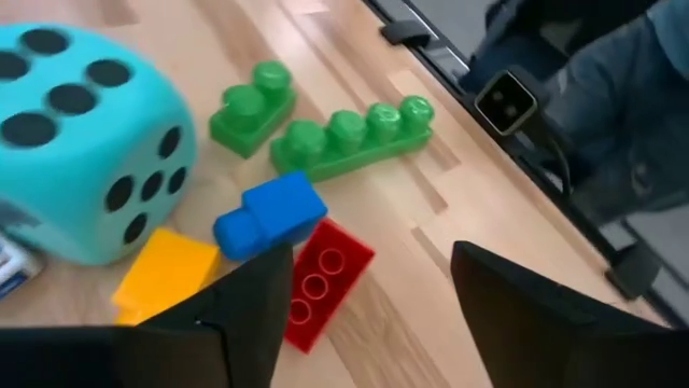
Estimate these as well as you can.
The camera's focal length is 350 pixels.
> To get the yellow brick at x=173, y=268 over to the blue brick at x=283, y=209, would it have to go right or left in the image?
right
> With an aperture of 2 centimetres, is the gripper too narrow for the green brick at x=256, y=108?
yes
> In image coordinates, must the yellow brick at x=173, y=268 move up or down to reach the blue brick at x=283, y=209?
up
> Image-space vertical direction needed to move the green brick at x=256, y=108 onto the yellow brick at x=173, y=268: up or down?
down
